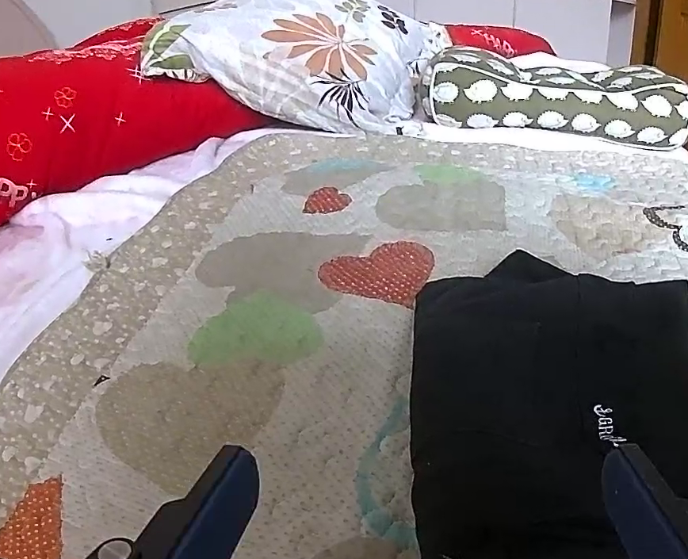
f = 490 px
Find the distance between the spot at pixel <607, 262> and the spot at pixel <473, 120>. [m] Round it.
Roughly 0.35m.

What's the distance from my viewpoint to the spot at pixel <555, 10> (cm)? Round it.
Roughly 174cm.

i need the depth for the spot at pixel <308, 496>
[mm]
Roughly 228mm.

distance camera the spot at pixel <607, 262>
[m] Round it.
Roughly 0.37m.

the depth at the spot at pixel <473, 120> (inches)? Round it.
Roughly 26in.

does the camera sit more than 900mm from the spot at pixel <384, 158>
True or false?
False.

